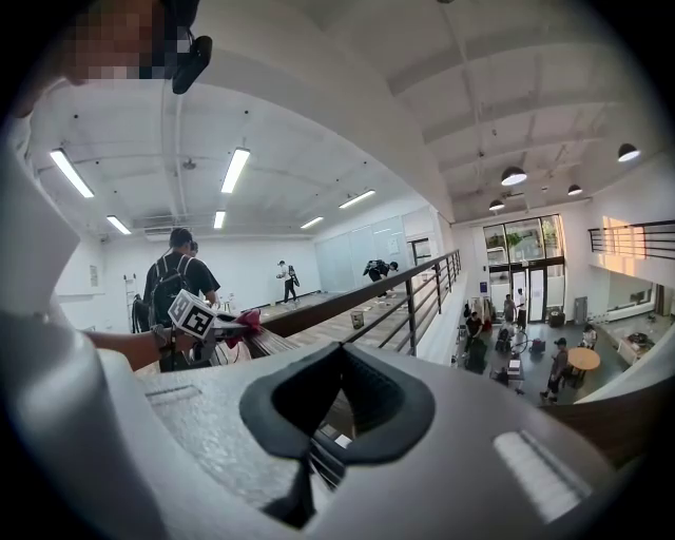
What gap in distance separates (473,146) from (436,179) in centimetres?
137.5

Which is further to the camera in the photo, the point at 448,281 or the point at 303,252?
the point at 303,252

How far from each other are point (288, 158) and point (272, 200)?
2059 millimetres

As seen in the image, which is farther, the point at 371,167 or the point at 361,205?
the point at 361,205

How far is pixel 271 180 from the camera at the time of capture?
3.630 m

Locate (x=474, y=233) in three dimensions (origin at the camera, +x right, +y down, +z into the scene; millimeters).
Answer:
(5281, -1269, 5344)

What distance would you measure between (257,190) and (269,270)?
3.102 m

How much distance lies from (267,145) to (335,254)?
4305 millimetres

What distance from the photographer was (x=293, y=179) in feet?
12.546

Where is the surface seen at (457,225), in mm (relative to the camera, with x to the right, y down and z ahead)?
(4596, -1611, 5567)

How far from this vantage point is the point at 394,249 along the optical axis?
4.689m

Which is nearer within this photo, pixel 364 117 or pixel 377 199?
pixel 364 117

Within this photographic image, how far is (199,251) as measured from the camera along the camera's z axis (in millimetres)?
4275

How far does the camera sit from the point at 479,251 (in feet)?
17.347

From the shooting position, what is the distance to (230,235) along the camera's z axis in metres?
4.764

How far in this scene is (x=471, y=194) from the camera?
5.105 m

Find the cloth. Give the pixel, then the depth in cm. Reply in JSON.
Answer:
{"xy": [246, 322], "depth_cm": 37.8}

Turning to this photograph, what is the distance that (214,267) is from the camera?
4.580 metres
